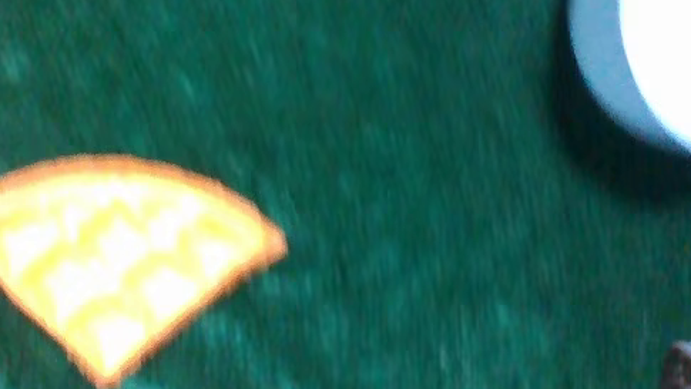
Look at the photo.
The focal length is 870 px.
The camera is 32 centimeters above the tabletop.
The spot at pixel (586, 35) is 2 centimeters above the tabletop.
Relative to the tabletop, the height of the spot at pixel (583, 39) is 2 centimeters.
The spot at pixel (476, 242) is 0 centimeters above the tabletop.
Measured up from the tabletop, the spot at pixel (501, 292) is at 0 centimeters.
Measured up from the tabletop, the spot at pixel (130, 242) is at 2 centimeters.
